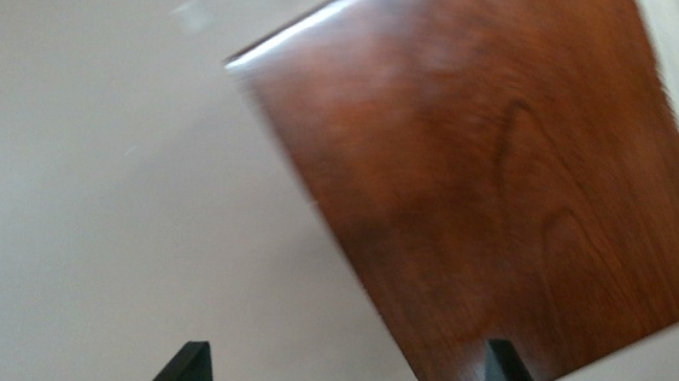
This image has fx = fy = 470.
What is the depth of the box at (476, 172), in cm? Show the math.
True size ~ 25.2 cm
Edges: (336, 242), (660, 81)
Size in the image = sqrt((660 - 336)**2 + (242 - 81)**2) = 362 px
Depth = focal length * true size / size in the image = 470 * 25.2 / 362 = 32.7 cm
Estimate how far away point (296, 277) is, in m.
0.580
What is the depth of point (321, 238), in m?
0.566
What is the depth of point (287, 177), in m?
0.545
